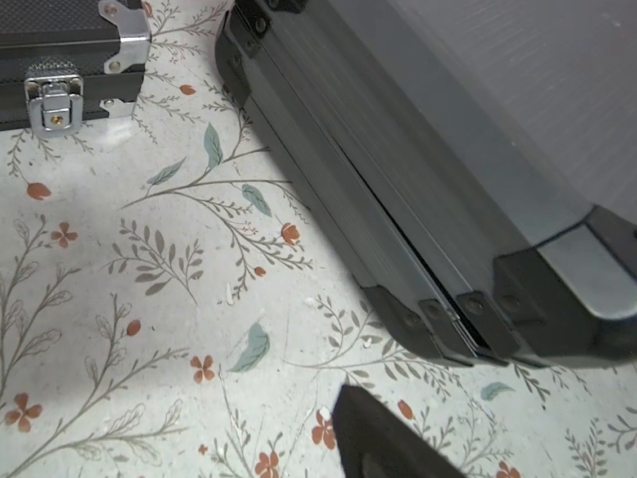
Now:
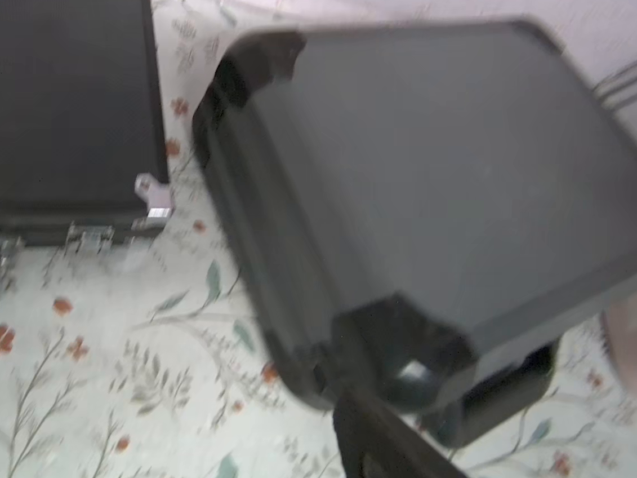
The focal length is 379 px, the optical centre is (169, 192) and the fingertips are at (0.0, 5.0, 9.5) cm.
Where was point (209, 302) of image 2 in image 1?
[211, 169]
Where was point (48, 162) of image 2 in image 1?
out of view
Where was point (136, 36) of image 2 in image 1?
out of view
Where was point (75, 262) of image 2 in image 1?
[45, 142]
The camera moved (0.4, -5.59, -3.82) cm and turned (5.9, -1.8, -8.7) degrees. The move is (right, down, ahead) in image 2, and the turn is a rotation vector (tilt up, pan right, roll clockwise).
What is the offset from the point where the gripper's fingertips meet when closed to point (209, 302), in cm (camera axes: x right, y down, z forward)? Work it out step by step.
Same point in image 1: (211, 169)
Lens distortion: small, but non-square pixels can throw off triangulation
Depth by eye ~ 25.4 cm
Right of the camera ~ 2.6 cm
Down from the camera ~ 6.9 cm
Offset = (right, down, depth) - fingertips = (2.6, 6.9, 25.4) - (0.0, 5.0, 9.5) = (2.6, 1.9, 15.9) cm
Between the fingers? no
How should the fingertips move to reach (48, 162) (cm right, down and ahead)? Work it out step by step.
Same point in image 1: out of view, so can't triangulate
Depth by eye ~ 20.8 cm
Right of the camera ~ -6.7 cm
Down from the camera ~ -1.5 cm
Offset = (right, down, depth) - fingertips = (-6.7, -1.5, 20.8) - (0.0, 5.0, 9.5) = (-6.7, -6.5, 11.3) cm
Between the fingers? no
